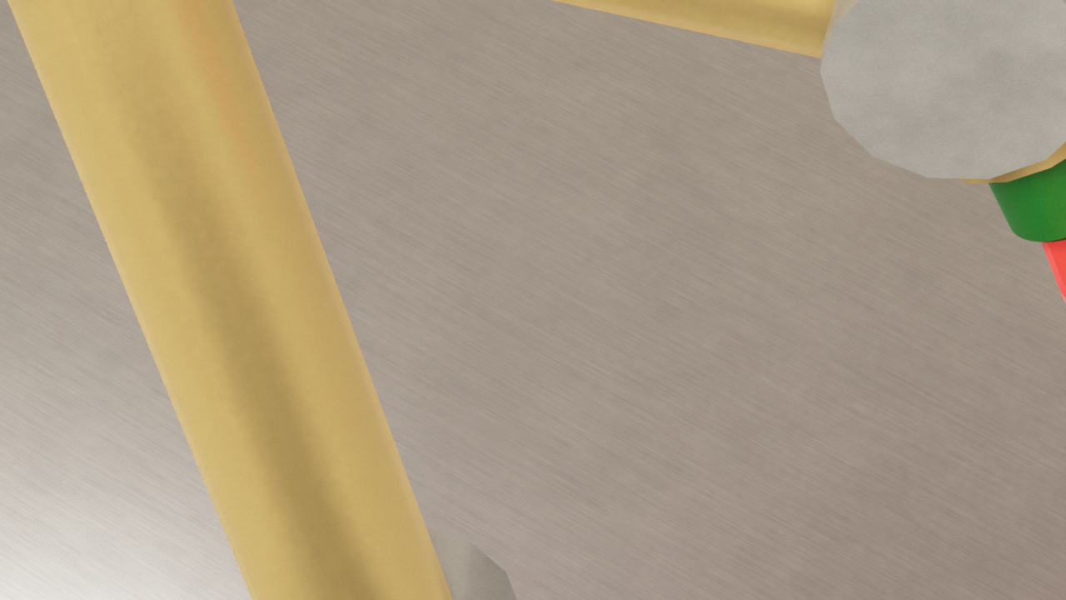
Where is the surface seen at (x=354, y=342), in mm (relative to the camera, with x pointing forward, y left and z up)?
(1969, 76, -18)

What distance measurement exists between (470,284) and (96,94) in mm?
648

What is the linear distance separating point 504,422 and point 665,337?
10.4 centimetres

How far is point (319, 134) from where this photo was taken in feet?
8.367

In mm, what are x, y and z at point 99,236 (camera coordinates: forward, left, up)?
(2494, 233, 34)

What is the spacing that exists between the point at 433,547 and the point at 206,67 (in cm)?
35.1

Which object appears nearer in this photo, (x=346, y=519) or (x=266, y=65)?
(x=346, y=519)

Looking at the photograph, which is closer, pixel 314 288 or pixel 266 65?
pixel 314 288

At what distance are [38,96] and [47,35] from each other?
77.6 cm

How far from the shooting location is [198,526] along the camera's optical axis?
7.633 feet

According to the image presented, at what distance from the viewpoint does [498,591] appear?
211.4 centimetres

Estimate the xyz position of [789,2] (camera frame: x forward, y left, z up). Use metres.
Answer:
(1.786, -0.099, 0.115)

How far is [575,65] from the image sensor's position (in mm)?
2587

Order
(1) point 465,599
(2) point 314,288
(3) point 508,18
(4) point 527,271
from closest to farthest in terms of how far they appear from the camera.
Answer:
(2) point 314,288 < (1) point 465,599 < (4) point 527,271 < (3) point 508,18

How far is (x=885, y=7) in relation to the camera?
5.796ft

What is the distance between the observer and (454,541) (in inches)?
83.14

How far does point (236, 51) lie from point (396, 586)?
28.7 cm

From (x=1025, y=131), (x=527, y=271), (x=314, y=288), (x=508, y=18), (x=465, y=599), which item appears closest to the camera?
(x=1025, y=131)

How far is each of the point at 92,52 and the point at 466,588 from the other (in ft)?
1.283

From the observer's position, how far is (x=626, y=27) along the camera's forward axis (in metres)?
2.610

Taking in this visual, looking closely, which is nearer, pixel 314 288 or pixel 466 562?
pixel 314 288

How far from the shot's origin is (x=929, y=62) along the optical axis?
1.783 m

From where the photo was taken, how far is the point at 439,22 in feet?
8.593
